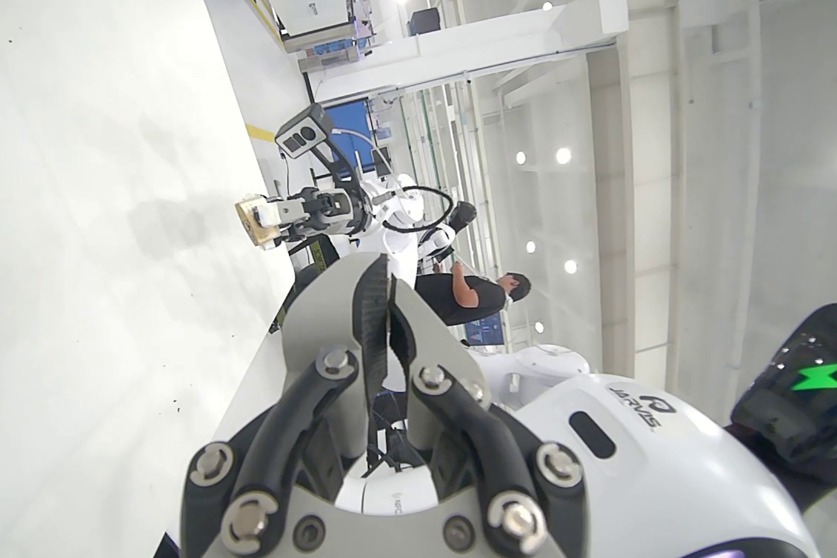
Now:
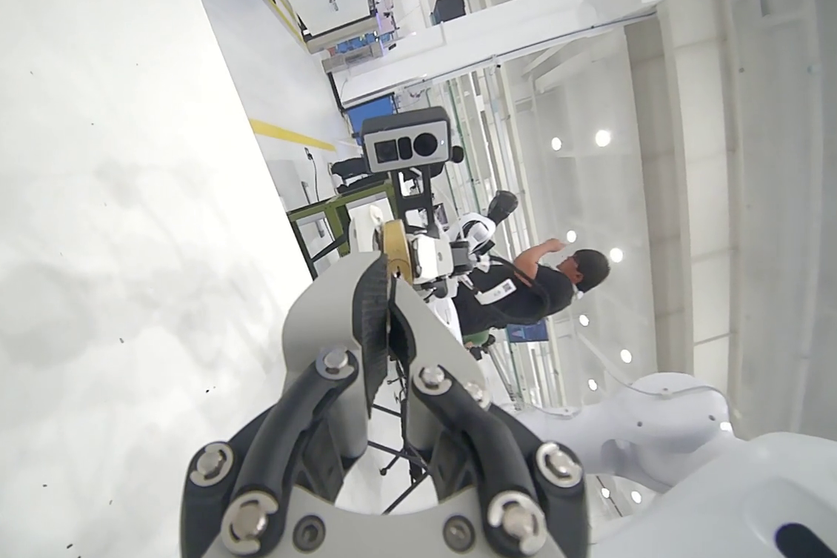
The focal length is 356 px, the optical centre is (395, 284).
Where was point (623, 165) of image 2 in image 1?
[580, 183]
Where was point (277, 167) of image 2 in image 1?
hidden
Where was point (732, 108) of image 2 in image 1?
[675, 136]
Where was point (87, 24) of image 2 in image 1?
[152, 84]
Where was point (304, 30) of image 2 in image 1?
[282, 30]
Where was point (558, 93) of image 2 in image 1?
[525, 110]
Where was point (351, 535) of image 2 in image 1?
on the gripper
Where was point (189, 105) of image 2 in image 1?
[211, 135]
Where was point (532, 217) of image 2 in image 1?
[495, 226]
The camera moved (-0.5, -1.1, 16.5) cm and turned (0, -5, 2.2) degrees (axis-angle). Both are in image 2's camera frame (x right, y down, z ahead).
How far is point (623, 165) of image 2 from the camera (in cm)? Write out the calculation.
In image 1: (580, 183)
Lens distortion: small
Corrected for the turn = (580, 183) rotated by (0, 5, -2.2) degrees = (617, 170)
Parallax in x = 617 − 623 = -6 px, too small to triangulate
Depth ≈ 395.9 cm
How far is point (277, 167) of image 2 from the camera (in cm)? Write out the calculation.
In image 1: hidden, so can't triangulate
Depth ≈ 253.9 cm
